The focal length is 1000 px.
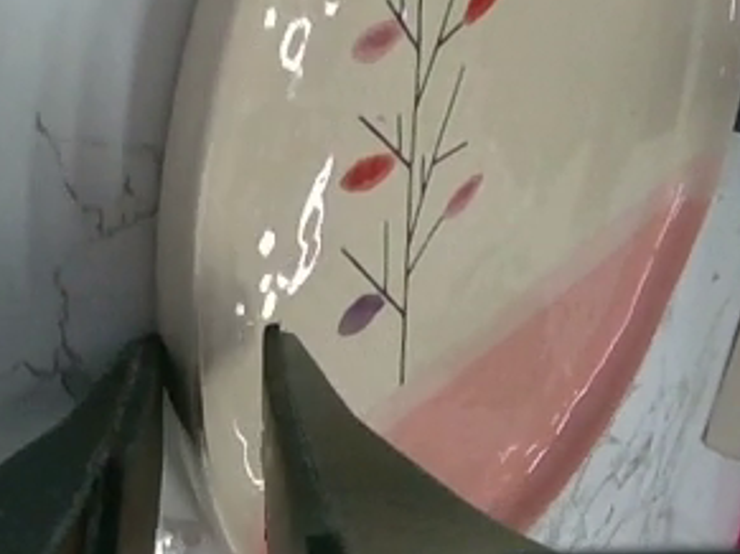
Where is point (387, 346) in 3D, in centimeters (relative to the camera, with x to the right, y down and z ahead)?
(0.3, 1.3, 19.5)

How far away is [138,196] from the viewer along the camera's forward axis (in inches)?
5.48

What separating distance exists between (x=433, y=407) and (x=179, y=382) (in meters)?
0.081

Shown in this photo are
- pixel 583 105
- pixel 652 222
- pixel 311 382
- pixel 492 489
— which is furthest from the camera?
pixel 652 222

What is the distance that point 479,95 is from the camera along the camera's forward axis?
0.192 m

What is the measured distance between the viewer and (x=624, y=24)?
23.1 centimetres

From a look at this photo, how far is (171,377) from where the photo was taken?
0.497ft

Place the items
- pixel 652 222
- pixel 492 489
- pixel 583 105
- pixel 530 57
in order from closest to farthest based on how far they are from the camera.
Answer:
pixel 530 57 < pixel 583 105 < pixel 492 489 < pixel 652 222

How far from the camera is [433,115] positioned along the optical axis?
18.2 centimetres

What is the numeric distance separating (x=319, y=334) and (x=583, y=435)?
12.6cm

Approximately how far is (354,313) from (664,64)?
12.2 centimetres

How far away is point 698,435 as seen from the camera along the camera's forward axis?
43.2cm

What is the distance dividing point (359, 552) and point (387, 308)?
122 mm

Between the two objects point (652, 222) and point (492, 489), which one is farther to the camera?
point (652, 222)

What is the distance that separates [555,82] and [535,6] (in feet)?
0.072

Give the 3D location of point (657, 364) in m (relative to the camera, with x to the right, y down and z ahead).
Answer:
(0.096, 0.029, 0.358)

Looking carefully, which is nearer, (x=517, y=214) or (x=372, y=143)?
(x=372, y=143)

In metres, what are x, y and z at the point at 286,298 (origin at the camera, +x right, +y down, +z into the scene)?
(-0.014, 0.003, 0.165)

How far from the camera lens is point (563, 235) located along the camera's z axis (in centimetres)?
24.2

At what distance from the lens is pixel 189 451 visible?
0.160 metres

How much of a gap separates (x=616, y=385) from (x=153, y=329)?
16.9 centimetres

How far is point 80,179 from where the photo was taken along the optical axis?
130 millimetres

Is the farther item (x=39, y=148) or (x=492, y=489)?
(x=492, y=489)
